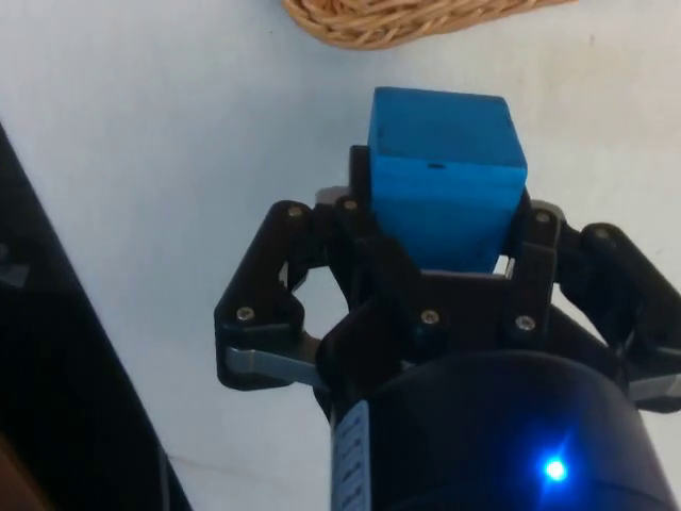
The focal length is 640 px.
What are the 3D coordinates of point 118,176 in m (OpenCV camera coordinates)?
(-0.136, -0.055, 0.394)

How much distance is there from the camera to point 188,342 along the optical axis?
491 millimetres

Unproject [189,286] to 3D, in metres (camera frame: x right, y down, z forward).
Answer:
(-0.107, 0.014, 0.453)

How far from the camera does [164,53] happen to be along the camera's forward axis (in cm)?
34.0

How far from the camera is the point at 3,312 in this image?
0.495m

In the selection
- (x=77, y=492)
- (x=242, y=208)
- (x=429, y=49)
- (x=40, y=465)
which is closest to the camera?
(x=429, y=49)

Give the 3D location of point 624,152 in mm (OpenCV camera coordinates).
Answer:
(155, -63, 359)

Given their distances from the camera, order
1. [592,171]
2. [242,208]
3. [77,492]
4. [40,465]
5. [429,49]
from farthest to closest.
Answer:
[77,492] > [40,465] > [242,208] > [592,171] > [429,49]

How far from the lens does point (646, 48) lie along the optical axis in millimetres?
320

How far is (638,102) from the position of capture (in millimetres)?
339

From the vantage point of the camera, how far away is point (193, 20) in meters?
0.327

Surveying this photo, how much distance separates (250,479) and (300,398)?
14.0 cm

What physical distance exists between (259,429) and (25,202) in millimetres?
267

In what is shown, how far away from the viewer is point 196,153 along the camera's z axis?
37.9 cm

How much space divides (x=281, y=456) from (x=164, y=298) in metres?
0.208

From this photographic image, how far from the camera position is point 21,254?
1.456 feet

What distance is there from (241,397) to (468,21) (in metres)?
0.367

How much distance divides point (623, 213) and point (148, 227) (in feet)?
0.962

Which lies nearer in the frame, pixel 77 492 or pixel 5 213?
pixel 5 213

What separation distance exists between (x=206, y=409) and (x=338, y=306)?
173mm

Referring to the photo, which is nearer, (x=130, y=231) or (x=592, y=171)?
(x=592, y=171)

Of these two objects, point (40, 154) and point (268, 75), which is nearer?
point (268, 75)

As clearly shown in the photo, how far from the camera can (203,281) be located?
448 millimetres
